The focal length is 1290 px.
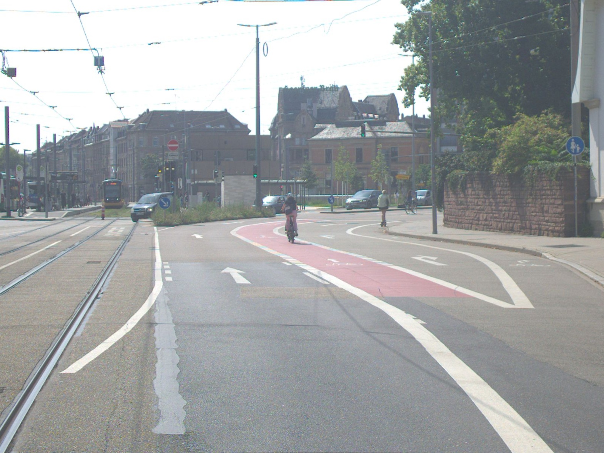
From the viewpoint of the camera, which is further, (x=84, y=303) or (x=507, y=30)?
(x=507, y=30)

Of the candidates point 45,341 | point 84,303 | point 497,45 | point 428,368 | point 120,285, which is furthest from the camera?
point 497,45

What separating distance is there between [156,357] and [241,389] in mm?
1890

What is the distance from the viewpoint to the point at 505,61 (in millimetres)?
53507

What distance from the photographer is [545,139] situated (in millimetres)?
46073

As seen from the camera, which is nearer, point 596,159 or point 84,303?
point 84,303

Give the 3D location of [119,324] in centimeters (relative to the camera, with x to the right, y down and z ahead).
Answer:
(-203, 108, 1436)

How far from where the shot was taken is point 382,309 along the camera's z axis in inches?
667

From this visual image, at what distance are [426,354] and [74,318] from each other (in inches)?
187

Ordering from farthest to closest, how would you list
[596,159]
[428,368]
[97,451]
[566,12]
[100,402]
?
[566,12]
[596,159]
[428,368]
[100,402]
[97,451]

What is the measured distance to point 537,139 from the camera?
153ft

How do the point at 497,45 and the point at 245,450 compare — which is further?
the point at 497,45

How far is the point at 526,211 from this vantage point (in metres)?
47.3

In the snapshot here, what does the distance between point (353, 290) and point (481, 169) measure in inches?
1361

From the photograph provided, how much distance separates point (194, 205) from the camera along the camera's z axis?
67.6 metres

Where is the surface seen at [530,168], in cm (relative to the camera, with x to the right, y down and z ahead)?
(826, -206, 4660)

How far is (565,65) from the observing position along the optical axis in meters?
52.6

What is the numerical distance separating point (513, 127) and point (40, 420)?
1606 inches

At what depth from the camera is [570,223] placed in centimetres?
4217

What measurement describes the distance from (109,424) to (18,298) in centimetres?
997

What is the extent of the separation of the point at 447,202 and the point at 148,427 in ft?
139

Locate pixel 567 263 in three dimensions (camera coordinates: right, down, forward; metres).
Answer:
(5.71, 0.80, 27.73)

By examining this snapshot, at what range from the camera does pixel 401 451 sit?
7780mm
